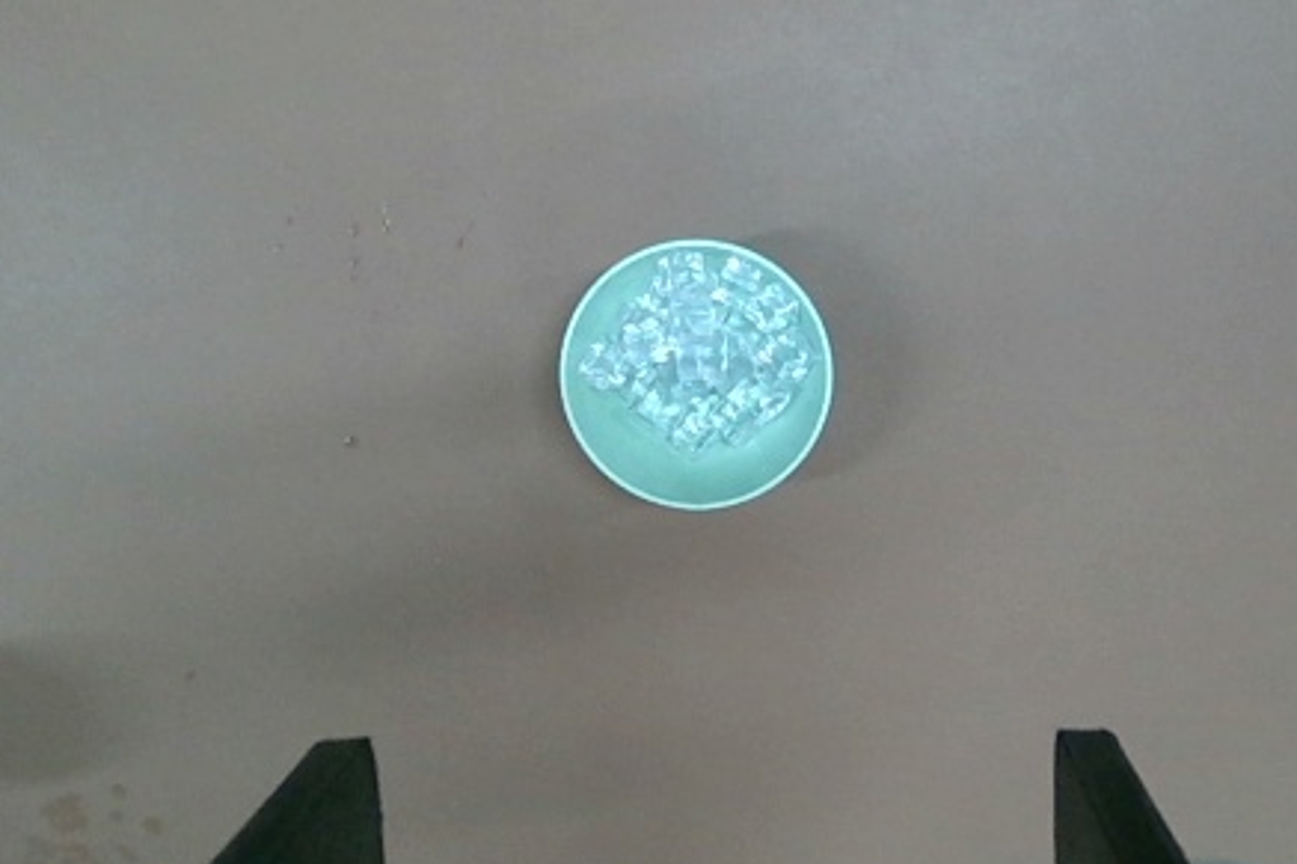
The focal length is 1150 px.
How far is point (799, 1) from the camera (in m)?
0.594
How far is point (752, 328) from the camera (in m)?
0.587
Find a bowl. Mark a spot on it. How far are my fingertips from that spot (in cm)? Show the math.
Where the fingertips would meet: pixel (717, 755), depth ≈ 16.4 cm
Bowl: pixel (630, 452), depth ≈ 58.8 cm
Ahead = object depth - fingertip depth = 58.8 - 16.4 = 42.4 cm
Right of the fingertips ≈ -7.2 cm
Down from the fingertips ≈ -0.1 cm
Distance = √(ahead² + right² + down²) = √(42.4² + (-7.2)² + (-0.1)²) = 43.0 cm
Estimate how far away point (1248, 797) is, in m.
0.648
